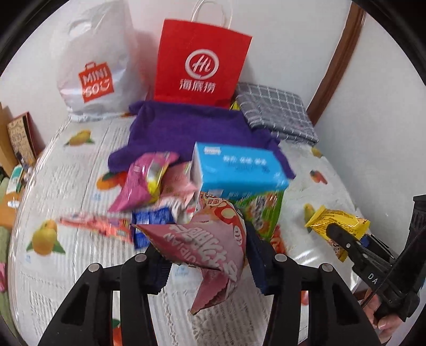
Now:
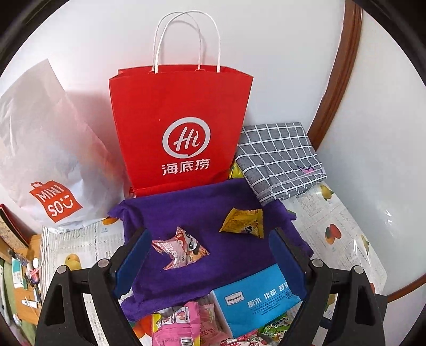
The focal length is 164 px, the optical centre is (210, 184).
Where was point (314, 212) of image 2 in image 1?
[301, 156]
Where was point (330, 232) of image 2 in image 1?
[316, 175]
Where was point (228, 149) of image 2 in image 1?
[230, 82]
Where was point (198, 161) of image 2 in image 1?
[207, 84]
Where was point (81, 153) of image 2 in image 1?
[132, 53]
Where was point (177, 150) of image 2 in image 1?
[194, 70]
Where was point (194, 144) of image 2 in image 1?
[206, 69]
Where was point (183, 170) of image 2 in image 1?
[195, 88]
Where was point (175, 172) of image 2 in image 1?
[188, 88]
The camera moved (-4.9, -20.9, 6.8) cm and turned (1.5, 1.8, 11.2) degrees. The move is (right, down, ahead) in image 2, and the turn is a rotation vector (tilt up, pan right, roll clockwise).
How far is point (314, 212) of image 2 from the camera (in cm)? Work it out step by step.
Same point in image 1: (301, 156)
Lens distortion: too large to triangulate
Estimated depth ≈ 39.5 cm
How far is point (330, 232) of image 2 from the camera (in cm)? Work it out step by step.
Same point in image 1: (316, 175)
Lens distortion: too large to triangulate
Estimated depth ≈ 35.0 cm
